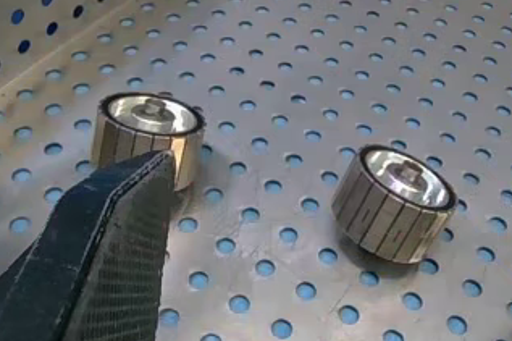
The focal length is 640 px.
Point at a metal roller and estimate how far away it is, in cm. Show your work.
Pixel: (393, 204)
Endpoints: (342, 179), (440, 229)
Size in the image = √((440 − 342)² + (229 − 179)²) = 110 px
Physical size ≈ 3.4 cm
Distance = focal length × physical size ÷ size in the image = 640 × 3.4 ÷ 110 = 19.8 cm
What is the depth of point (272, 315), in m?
0.19
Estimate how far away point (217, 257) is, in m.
0.20
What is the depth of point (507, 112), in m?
0.27
